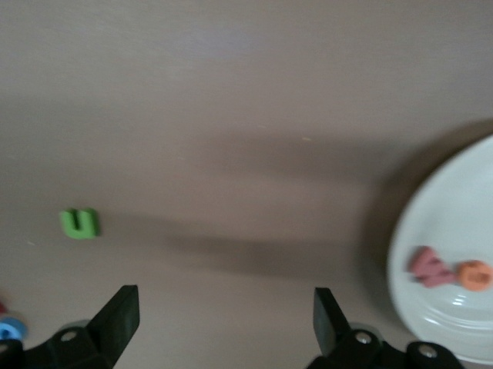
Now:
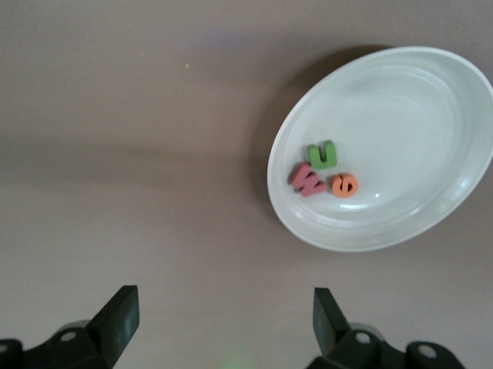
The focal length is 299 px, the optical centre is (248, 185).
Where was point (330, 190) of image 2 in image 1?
[458, 281]
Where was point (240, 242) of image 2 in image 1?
hidden
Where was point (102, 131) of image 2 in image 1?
[204, 206]
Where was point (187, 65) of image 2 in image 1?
[306, 139]
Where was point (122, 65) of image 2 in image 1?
[239, 139]
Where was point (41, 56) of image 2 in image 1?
[161, 130]
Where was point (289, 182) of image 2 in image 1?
[408, 269]
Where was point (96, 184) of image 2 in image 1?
[186, 266]
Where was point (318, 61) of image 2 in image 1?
[447, 135]
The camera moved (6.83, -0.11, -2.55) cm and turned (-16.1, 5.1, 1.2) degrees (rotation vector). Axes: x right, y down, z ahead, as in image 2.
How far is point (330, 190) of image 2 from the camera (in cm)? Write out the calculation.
In image 1: (458, 281)
Lens distortion: small
Without the rotation = (458, 281) rotated by (16.1, -5.1, -1.2) degrees = (413, 187)
Disparity in x = 413 - 330 = 83 px
Pixels from centre = 413 - 248 = 165 px
Depth = (focal length * move right - pixels from centre * move ahead) / disparity = (299 * 6.83 - 165 * (-2.55)) / 83 = (2042.17 - (-420.75)) / 83 = 2462.92 / 83 = 29.7 cm
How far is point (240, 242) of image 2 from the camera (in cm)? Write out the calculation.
In image 1: hidden, so can't triangulate
Depth by eye ≈ 33.1 cm
